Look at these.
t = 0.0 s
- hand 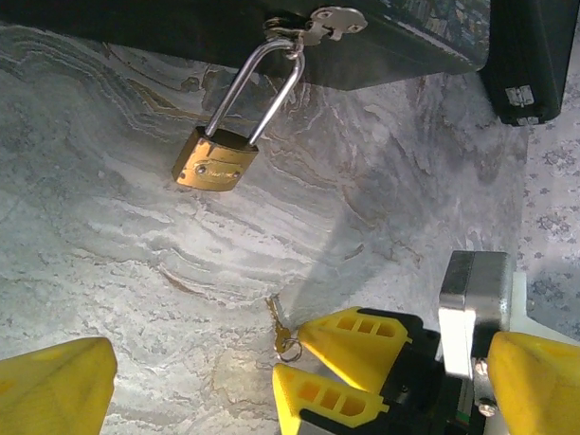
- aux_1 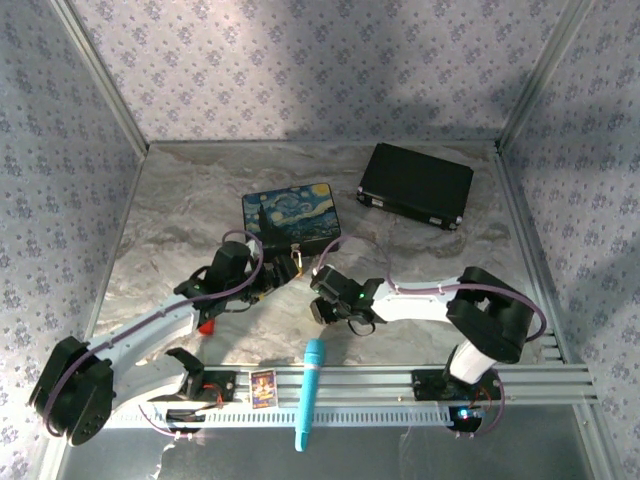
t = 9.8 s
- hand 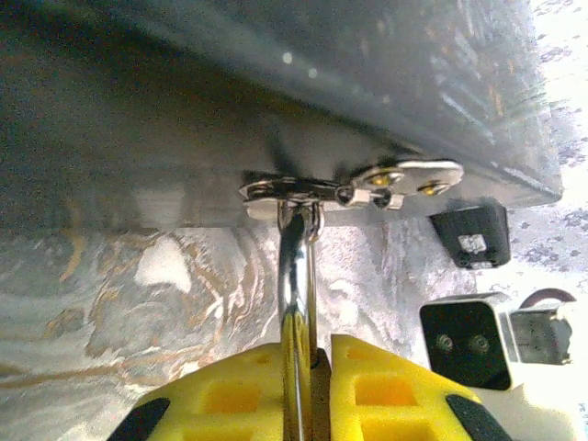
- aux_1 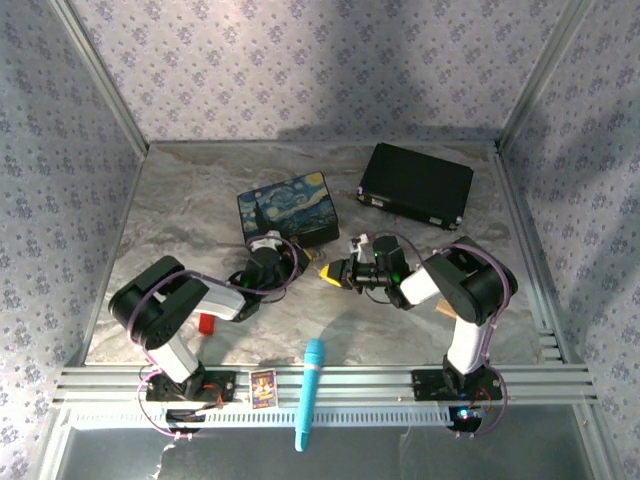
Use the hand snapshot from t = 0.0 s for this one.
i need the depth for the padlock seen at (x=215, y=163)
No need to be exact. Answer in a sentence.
The padlock seen at (x=215, y=163) sits 155 mm from the camera.

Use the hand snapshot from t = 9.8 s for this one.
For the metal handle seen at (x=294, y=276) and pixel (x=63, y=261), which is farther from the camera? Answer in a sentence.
Between the metal handle seen at (x=294, y=276) and pixel (x=63, y=261), the one lying at greater depth is pixel (x=63, y=261).

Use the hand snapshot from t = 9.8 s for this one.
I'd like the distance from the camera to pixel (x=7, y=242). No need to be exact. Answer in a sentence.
In camera coordinates, pixel (x=7, y=242) has a depth of 86 mm.

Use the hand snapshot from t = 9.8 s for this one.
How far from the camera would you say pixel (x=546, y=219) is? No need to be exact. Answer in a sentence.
The z-distance from the camera to pixel (x=546, y=219) is 640 mm.

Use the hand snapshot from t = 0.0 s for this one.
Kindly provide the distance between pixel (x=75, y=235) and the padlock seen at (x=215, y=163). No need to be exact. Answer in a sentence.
Pixel (x=75, y=235) and the padlock seen at (x=215, y=163) are 59 mm apart.

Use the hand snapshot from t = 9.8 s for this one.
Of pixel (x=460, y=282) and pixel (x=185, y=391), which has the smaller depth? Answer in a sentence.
Looking at pixel (x=460, y=282) and pixel (x=185, y=391), what sits nearer the lens is pixel (x=185, y=391).

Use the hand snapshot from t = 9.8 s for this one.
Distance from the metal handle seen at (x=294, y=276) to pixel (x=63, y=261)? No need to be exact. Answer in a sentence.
The estimated distance from the metal handle seen at (x=294, y=276) to pixel (x=63, y=261) is 69 mm.

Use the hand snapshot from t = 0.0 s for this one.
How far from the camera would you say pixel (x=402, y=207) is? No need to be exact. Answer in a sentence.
The image puts pixel (x=402, y=207) at a depth of 313 mm.

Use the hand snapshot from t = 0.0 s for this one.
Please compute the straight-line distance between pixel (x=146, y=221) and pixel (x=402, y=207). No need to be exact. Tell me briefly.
Straight-line distance, pixel (x=146, y=221) to pixel (x=402, y=207): 220 mm.

